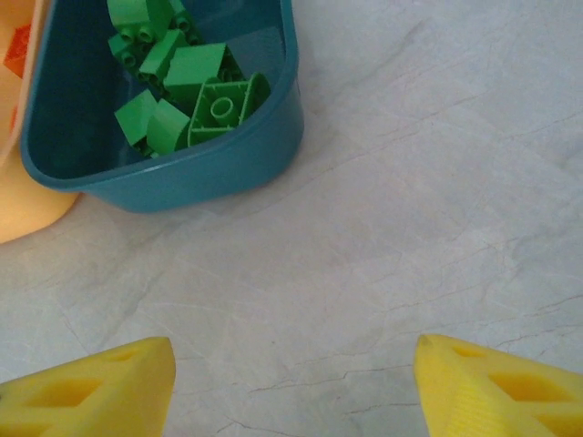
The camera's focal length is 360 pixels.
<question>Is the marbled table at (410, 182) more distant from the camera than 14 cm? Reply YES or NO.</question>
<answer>YES</answer>
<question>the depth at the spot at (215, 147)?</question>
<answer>15.8 cm</answer>
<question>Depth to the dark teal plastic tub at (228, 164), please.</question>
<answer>17.8 cm</answer>
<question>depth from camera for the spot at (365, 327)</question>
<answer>17.6 cm</answer>
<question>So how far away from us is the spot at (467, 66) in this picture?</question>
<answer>21.5 cm</answer>
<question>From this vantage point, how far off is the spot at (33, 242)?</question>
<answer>26.1 cm</answer>
